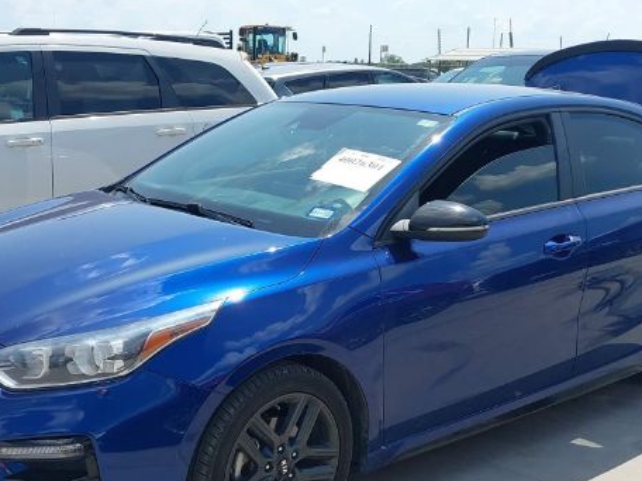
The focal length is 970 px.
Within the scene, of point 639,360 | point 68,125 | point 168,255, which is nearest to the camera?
point 168,255

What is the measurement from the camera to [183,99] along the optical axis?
24.5 ft

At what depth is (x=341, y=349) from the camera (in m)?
3.41

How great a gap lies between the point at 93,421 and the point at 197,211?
1.30 metres

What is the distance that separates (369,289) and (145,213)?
1.07 metres

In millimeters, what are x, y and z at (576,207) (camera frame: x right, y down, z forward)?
(1163, -148, 4458)

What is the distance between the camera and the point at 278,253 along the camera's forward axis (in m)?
3.44

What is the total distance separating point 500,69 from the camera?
12.7 meters

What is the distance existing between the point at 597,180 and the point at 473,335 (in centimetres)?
122

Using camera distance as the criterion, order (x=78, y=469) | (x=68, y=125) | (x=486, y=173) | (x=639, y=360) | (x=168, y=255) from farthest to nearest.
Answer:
(x=68, y=125)
(x=639, y=360)
(x=486, y=173)
(x=168, y=255)
(x=78, y=469)

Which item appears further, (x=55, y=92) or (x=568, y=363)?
(x=55, y=92)

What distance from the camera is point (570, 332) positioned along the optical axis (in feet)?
14.4

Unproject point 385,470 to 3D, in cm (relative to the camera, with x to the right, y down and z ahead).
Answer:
(28, 101, 422)

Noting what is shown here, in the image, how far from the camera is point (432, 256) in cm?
375

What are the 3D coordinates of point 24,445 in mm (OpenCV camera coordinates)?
(-897, 620, 2902)

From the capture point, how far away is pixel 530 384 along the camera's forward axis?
4.25 m

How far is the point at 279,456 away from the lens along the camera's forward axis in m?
3.31

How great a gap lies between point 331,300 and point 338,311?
0.16 feet

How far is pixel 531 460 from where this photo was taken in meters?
4.37

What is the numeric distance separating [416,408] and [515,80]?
9073 mm

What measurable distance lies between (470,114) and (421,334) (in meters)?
1.04

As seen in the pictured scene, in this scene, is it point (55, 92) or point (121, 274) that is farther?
point (55, 92)

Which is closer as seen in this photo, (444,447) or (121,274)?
(121,274)
